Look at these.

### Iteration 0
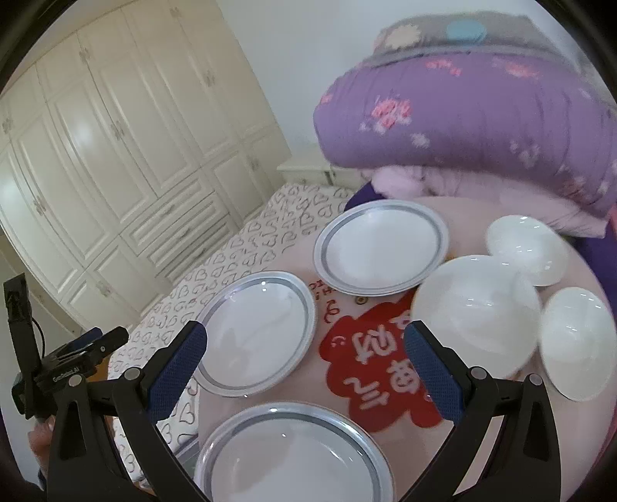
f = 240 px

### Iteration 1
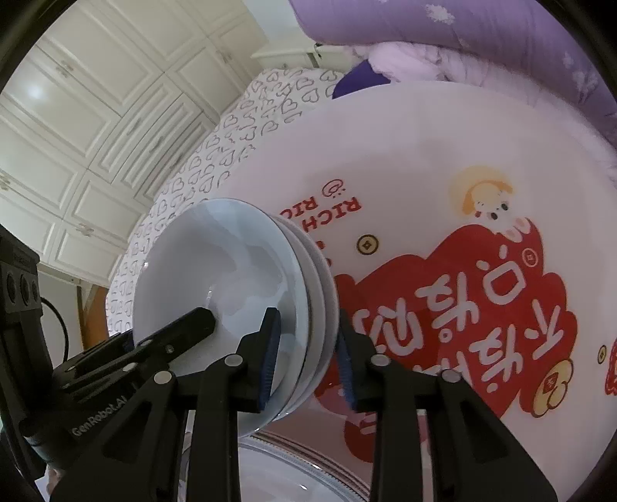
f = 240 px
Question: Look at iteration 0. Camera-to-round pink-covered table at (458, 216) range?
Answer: Roughly 32.7 centimeters

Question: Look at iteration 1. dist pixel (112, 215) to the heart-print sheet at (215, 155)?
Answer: Roughly 91.7 centimeters

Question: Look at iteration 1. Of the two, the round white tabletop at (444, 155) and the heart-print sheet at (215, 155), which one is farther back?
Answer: The heart-print sheet

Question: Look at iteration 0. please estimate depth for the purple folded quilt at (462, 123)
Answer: Roughly 36.7 centimeters

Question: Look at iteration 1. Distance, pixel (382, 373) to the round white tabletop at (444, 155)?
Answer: Roughly 19.0 centimeters

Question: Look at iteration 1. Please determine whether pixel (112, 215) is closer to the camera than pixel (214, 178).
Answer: No

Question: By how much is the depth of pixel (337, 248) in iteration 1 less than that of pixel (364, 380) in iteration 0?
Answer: 3.2 centimeters

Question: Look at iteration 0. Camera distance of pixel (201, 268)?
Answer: Roughly 129.5 centimeters

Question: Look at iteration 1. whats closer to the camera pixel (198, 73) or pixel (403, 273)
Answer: Pixel (403, 273)

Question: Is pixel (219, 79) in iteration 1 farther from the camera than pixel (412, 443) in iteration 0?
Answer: Yes

